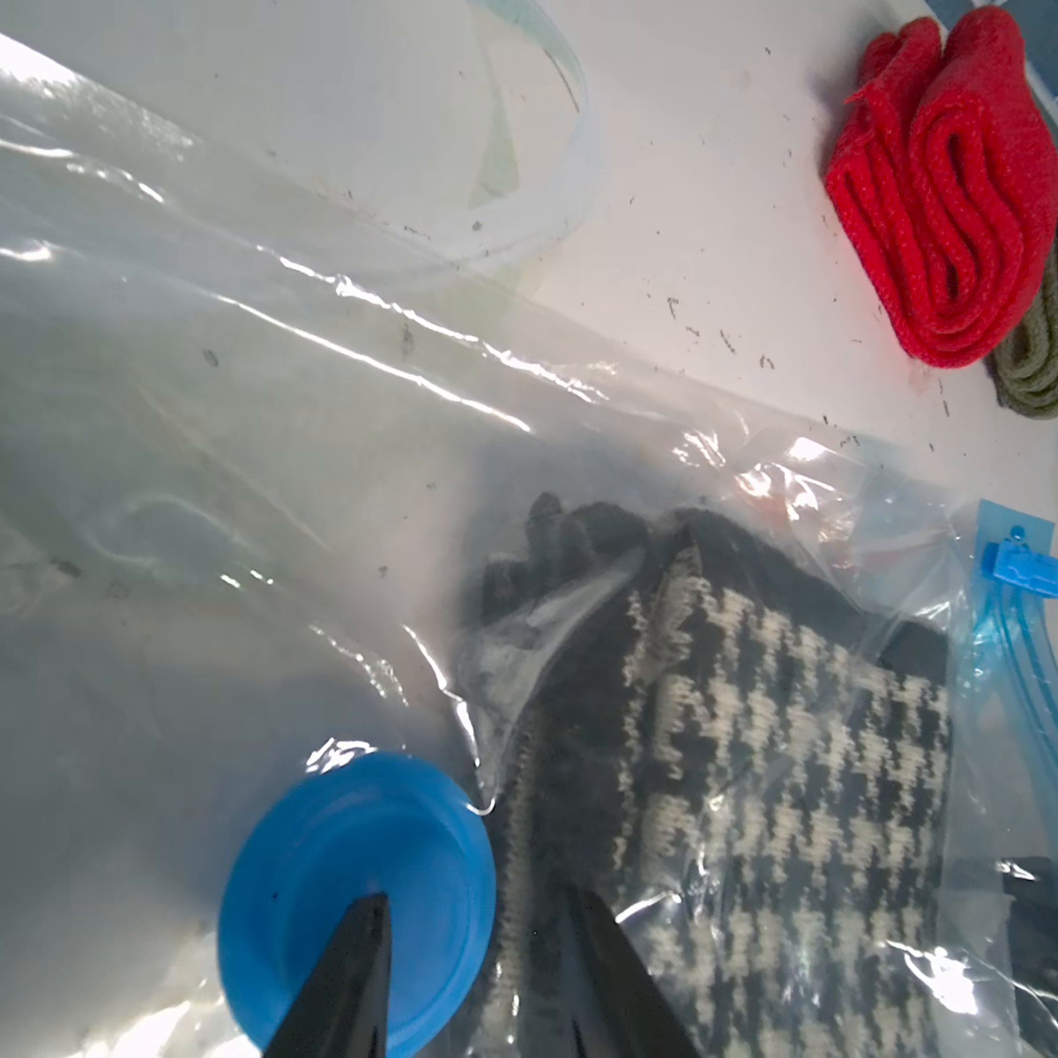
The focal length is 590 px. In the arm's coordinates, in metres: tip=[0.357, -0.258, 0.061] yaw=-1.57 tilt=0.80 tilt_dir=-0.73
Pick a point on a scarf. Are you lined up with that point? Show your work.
Scarf: at (747, 779)
Going straight down, the gripper lands at: (367, 808)
Offset right in the image ≈ 0.087 m
Offset up in the image ≈ 0.000 m
Image right, in the arm's axes = (cos(yaw), sin(yaw)) = (cos(-1.57), sin(-1.57)) = (0.001, -1.000)
Image up, in the arm's axes = (-sin(yaw), cos(yaw)) = (1.000, 0.001)
Move = offset right × image right + offset up × image up = 0.087 × (0.001, -1.000) + 0.000 × (1.000, 0.001) = (0.000, -0.087) m
Target = tip + move = (0.357, -0.258) + (0.000, -0.087) = (0.357, -0.345) m
Distance to move = √(0.000² + (-0.087)²) = 0.087 m
Lined up (within 0.02 m)? 0.087 ≥ 0.02, so no
